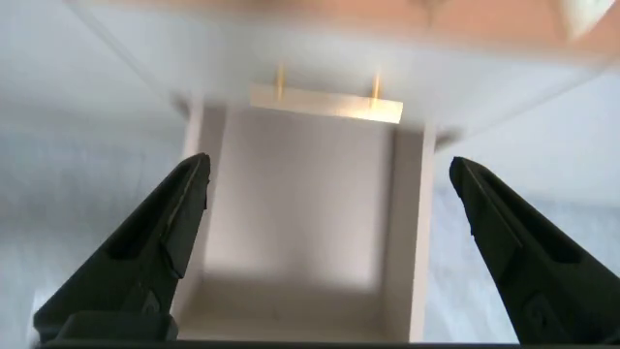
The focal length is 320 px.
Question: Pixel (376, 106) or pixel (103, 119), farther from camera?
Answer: Pixel (103, 119).

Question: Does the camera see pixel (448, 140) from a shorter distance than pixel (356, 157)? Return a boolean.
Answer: True

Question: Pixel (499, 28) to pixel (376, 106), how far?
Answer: ~0.144 meters.

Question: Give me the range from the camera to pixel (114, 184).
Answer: ~0.947 meters.

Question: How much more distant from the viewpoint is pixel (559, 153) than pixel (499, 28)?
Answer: ~0.322 meters.

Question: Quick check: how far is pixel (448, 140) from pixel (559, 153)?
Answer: ~0.204 meters.

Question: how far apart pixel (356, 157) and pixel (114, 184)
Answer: ~0.762 meters.

